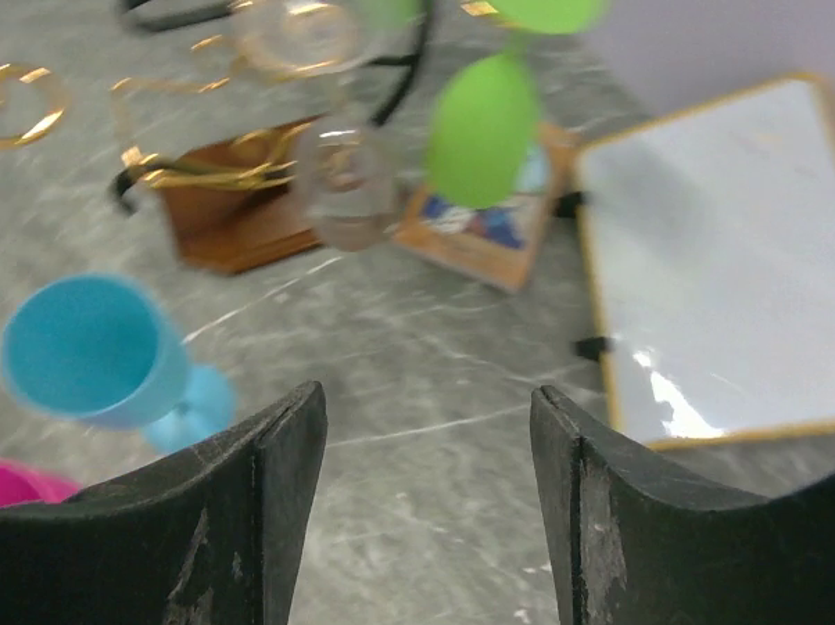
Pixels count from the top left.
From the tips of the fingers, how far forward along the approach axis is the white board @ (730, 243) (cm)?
Approximately 26.0 cm.
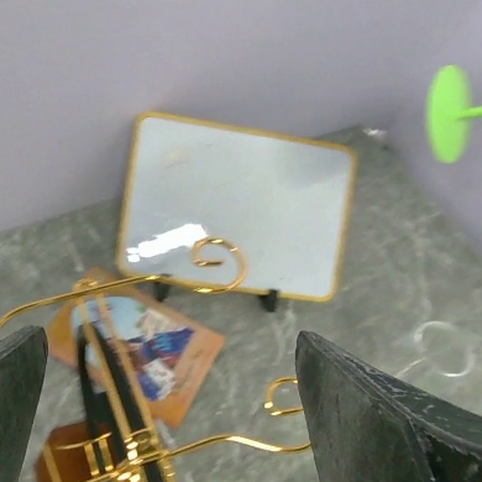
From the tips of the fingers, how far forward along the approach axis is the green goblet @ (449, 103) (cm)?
Approximately 26.7 cm.
